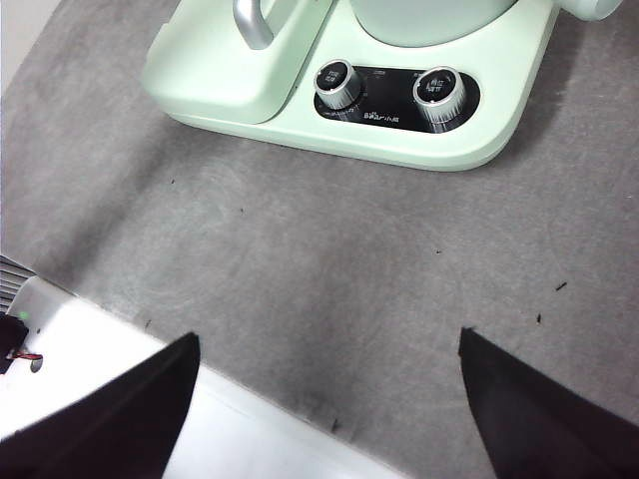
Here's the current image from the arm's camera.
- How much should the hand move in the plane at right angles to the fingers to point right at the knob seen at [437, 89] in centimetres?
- right by 7.4 cm, up by 5.5 cm
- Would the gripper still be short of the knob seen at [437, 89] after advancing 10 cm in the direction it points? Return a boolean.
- true
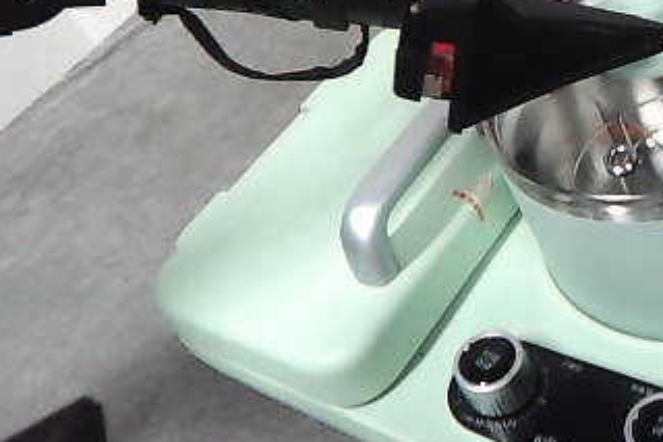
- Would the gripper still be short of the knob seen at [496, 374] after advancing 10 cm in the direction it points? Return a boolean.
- true
